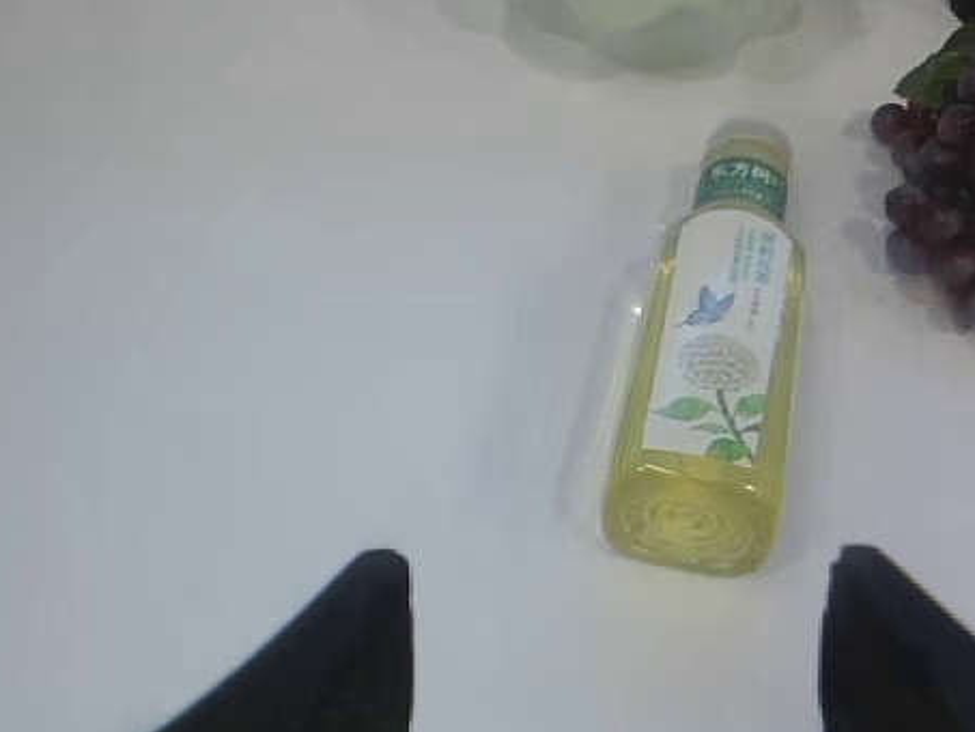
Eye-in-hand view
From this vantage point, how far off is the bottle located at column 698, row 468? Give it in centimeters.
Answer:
About 34 cm.
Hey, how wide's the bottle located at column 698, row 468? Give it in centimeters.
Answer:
About 6 cm.
